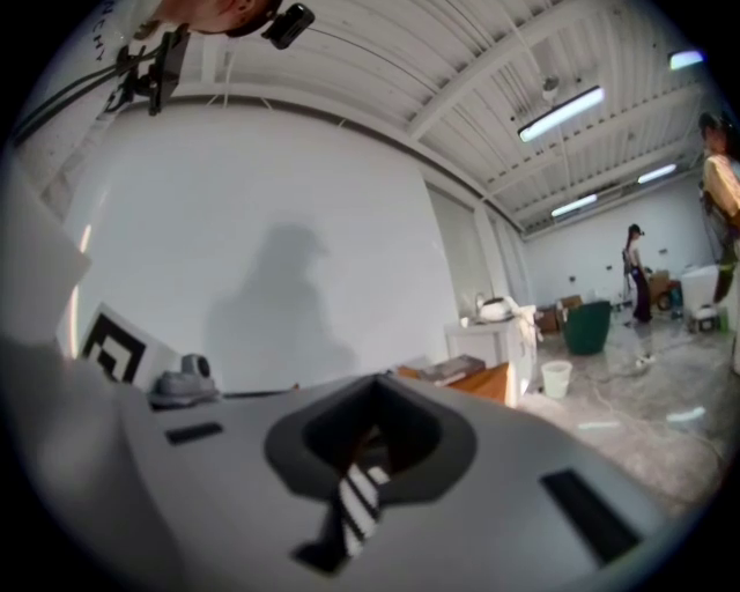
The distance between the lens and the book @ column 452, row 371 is 2 ft.
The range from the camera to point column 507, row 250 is 10 ft.
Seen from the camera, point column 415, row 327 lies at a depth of 4 ft.
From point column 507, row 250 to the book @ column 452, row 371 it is 12 ft.
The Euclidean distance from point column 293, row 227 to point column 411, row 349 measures 3 ft.
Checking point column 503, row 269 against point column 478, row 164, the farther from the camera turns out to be point column 503, row 269.
